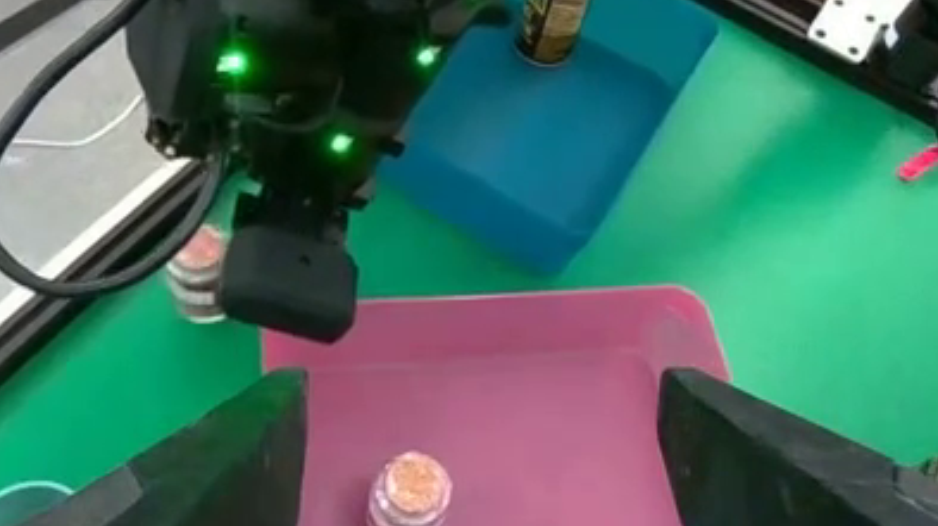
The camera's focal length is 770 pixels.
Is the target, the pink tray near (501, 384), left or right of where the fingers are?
right
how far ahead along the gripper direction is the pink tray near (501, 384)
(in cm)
32.8 cm
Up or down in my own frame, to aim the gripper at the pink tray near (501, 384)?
down
